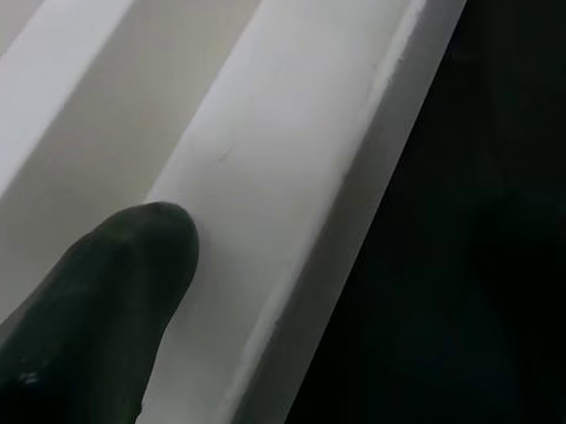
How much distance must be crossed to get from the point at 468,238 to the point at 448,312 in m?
0.01

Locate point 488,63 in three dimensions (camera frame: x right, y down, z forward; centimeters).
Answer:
(4.7, -3.4, 10.8)

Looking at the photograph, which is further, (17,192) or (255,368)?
(17,192)

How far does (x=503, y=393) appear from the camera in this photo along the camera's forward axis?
8.3cm

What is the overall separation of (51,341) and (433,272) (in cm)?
6.8

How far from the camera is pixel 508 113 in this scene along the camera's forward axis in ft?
0.33

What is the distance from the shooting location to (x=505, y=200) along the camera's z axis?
3.54 inches

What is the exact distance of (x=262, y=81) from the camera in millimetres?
124

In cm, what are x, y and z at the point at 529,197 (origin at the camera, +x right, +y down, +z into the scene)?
(4.7, -0.3, 9.0)

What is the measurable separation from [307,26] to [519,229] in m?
0.07

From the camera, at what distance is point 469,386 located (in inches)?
3.32

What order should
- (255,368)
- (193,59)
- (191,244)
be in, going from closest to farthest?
(255,368)
(191,244)
(193,59)

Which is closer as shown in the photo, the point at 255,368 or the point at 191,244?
the point at 255,368

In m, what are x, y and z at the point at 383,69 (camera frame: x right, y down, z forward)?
(0.020, -0.029, 0.097)

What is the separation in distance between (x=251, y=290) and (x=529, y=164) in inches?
2.41

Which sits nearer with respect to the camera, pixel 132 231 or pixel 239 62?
pixel 132 231

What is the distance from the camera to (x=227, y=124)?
0.406 ft

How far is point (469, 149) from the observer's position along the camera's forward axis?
0.10m

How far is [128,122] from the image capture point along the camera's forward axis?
12.3 cm

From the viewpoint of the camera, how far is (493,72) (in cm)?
10.6

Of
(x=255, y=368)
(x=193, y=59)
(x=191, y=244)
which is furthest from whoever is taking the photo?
(x=193, y=59)

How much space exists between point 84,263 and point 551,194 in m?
0.09

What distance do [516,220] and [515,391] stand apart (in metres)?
0.03
